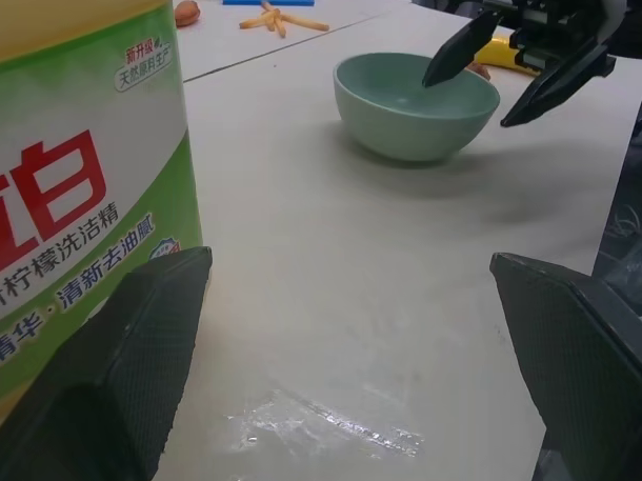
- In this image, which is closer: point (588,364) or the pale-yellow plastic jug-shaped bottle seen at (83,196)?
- point (588,364)
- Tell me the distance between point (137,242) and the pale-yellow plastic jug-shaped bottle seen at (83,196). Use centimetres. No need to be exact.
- ~3 centimetres
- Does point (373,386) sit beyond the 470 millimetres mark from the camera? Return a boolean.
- false
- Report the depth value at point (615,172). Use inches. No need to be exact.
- ~14 inches
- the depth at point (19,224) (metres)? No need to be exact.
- ~0.09 metres
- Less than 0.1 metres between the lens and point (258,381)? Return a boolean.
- false
